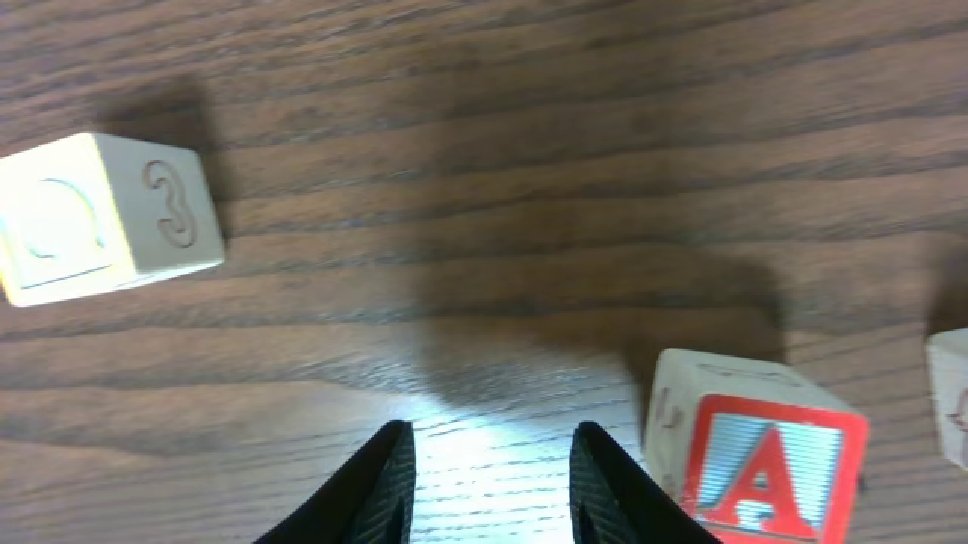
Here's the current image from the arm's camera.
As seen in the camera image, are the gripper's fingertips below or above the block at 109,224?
below
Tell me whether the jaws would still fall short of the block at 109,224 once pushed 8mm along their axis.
yep
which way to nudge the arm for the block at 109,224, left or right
left
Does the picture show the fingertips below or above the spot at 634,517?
above
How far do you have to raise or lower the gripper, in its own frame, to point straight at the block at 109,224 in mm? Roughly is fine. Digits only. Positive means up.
+38
